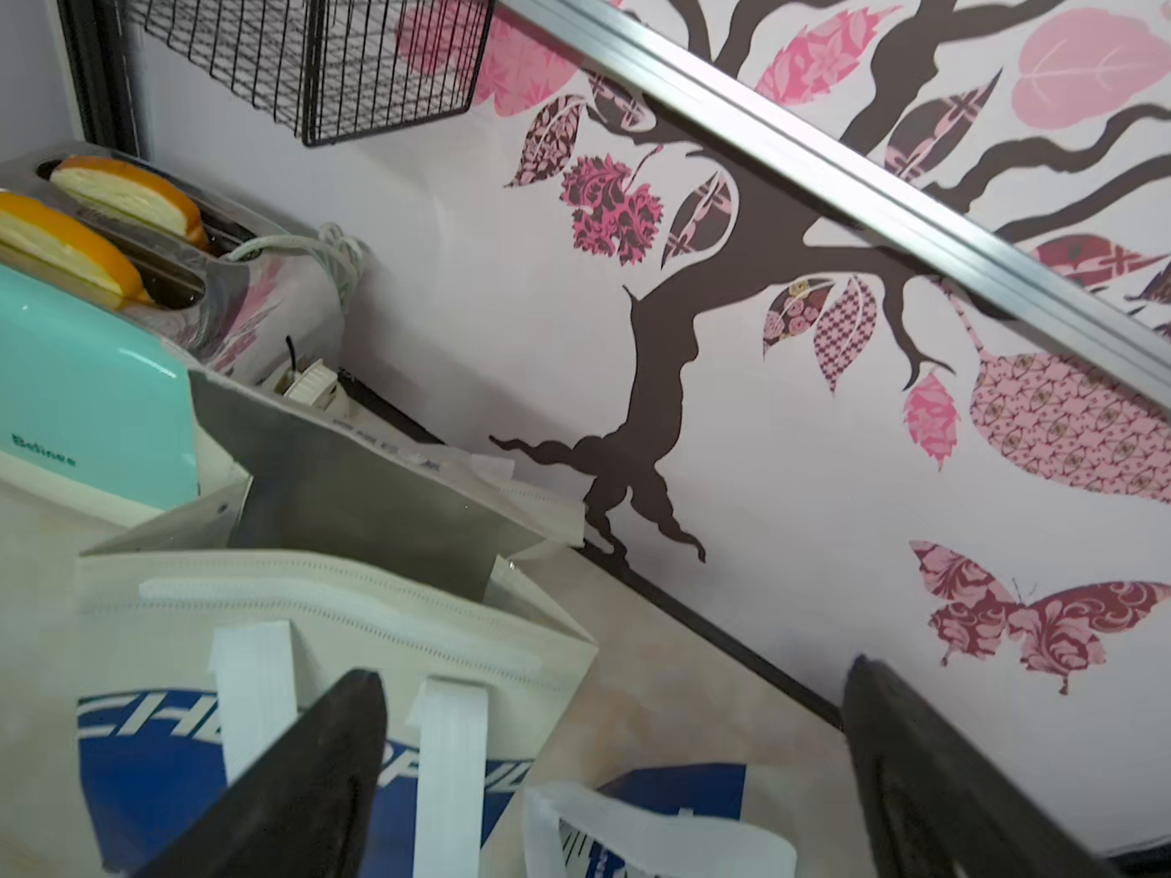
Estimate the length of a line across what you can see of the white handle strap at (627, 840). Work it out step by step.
Actual size ≈ 12.6 cm
Edges: (523, 840), (785, 840)
Size in the image = 785 − 523 = 262 px
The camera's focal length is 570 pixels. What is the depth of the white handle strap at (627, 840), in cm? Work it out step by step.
Depth = focal length × actual size ÷ size in the image = 570 × 12.6 ÷ 262 = 27.4 cm
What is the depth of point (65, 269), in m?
0.347
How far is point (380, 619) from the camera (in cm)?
23.4
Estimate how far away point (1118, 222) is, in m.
0.328
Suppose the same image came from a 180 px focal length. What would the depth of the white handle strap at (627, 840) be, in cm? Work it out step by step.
Depth = focal length × actual size ÷ size in the image = 180 × 12.6 ÷ 262 = 8.7 cm
